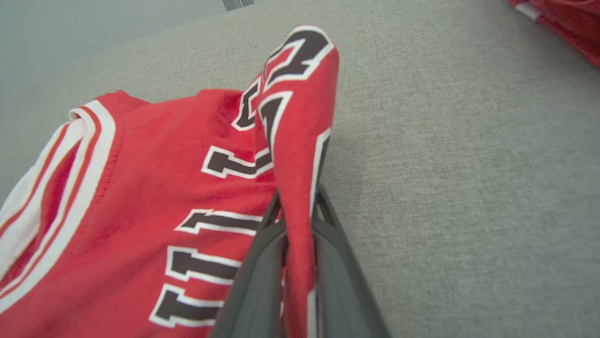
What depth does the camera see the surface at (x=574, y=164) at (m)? 0.116 m
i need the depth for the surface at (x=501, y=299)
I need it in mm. 97 mm
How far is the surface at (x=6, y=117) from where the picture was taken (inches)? 11.9 in
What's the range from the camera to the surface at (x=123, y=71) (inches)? 10.9 in
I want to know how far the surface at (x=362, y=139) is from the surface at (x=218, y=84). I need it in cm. 13.0 cm
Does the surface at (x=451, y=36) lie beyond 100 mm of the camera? Yes
